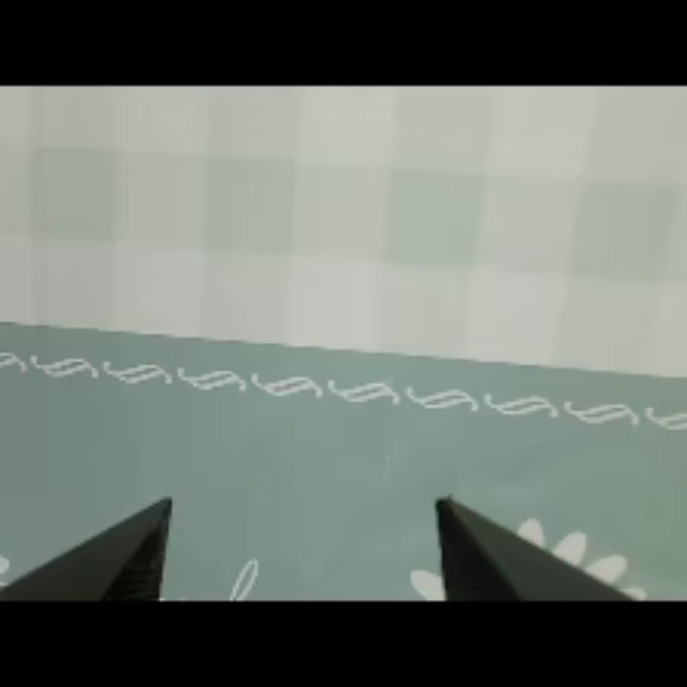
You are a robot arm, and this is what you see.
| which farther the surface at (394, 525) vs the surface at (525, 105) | the surface at (394, 525) |
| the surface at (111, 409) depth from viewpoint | 13.8 inches |
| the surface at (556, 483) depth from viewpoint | 13.3 inches |
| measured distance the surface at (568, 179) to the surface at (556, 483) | 5.5 inches |
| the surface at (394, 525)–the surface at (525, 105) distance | 8.0 inches |
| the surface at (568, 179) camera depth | 12.1 inches |
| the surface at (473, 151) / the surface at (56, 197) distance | 7.5 inches |
